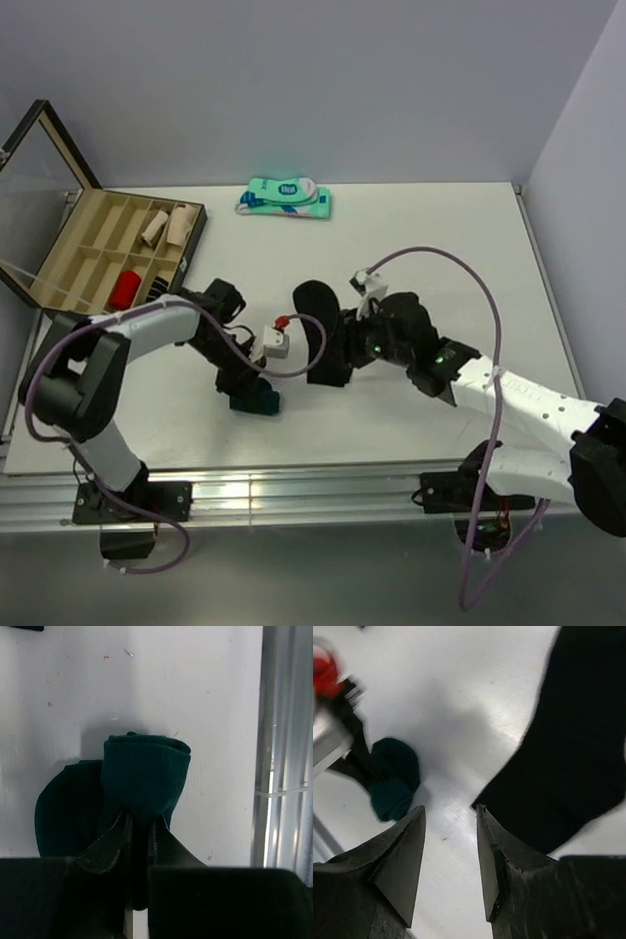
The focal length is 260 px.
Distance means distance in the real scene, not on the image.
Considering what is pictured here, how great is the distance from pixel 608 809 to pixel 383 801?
215mm

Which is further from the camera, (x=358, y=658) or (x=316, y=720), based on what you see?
(x=358, y=658)

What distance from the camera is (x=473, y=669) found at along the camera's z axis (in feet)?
0.963

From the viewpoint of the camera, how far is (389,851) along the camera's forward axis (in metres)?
0.083

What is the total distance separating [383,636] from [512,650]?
0.656ft

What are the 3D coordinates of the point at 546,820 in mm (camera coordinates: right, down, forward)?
(70, 34, 235)

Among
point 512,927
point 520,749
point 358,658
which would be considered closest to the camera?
point 512,927

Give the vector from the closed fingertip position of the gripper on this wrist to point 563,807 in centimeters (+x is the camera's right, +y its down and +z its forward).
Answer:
(9.5, 0.5, 8.2)

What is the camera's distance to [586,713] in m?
0.235

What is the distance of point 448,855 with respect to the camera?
0.279 metres

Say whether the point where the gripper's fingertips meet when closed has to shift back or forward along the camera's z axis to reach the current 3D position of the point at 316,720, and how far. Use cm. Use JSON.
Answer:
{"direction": "back", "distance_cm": 1.9}

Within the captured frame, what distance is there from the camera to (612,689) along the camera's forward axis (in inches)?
8.99

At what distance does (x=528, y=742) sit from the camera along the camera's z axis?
255mm

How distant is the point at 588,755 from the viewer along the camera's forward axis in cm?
22.9

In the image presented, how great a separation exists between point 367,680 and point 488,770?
233 mm

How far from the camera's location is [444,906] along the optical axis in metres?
0.274

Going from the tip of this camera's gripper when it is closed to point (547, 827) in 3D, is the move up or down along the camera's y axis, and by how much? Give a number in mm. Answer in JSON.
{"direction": "down", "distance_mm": 23}

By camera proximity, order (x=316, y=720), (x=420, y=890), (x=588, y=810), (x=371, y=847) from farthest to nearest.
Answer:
(x=420, y=890) > (x=588, y=810) > (x=316, y=720) > (x=371, y=847)

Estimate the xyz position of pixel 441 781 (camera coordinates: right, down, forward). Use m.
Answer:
(-0.032, -0.001, 0.293)

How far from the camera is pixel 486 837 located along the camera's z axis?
10.0 centimetres

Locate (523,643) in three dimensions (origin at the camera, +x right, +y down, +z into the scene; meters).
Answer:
(0.058, -0.147, 0.272)

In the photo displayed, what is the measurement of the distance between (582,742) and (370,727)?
266 millimetres

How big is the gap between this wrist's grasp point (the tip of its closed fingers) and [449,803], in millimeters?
137

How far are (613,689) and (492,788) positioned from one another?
5.54 inches

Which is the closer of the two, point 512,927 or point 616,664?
point 512,927

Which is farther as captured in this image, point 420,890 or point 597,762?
point 420,890

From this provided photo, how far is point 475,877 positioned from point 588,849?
0.111 metres
